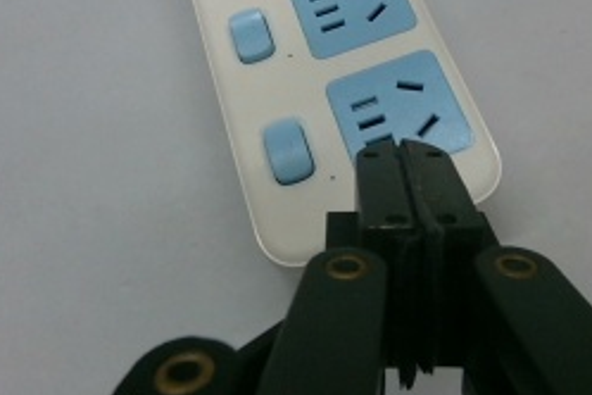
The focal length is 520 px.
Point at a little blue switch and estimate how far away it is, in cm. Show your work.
Pixel: (288, 153)
Edges: (277, 121), (297, 182)
Size in pixels = sqrt((297 - 277)^2 + (182 - 121)^2) = 64 px
Real size ≈ 1.9 cm
Depth = focal length * real size / size in pixels = 520 * 1.9 / 64 = 15.4 cm
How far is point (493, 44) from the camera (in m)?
0.19
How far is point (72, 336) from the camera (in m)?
0.16
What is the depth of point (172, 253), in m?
0.17
